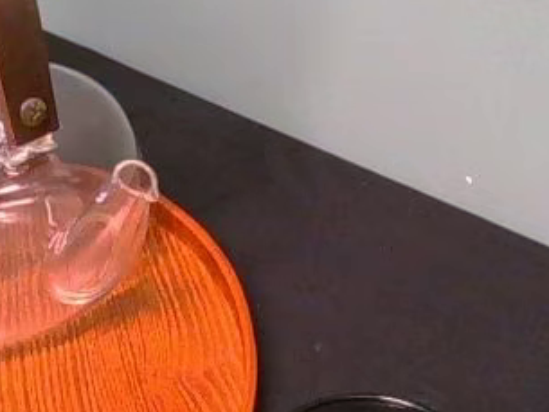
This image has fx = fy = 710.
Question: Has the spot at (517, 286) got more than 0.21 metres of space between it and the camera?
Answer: yes

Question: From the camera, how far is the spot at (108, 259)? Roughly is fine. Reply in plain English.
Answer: Approximately 0.27 metres.

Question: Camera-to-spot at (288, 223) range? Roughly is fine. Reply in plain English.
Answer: 0.37 metres from the camera.

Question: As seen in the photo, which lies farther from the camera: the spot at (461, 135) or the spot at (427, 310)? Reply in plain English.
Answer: The spot at (461, 135) is more distant.

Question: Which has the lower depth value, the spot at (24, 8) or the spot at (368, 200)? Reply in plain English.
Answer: The spot at (24, 8) sits closer.

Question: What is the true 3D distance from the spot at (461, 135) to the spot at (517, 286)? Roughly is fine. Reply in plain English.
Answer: I'd say 0.09 metres.

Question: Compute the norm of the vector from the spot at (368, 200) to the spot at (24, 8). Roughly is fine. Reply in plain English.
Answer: My estimate is 0.21 metres.

